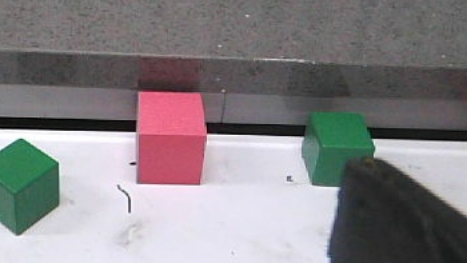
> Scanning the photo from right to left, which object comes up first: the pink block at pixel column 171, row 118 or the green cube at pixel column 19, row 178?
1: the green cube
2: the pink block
2: the pink block
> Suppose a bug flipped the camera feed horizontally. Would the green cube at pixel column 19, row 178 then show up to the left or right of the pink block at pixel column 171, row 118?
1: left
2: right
2: right
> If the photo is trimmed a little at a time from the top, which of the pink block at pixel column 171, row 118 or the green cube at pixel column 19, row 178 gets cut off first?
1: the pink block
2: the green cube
1: the pink block
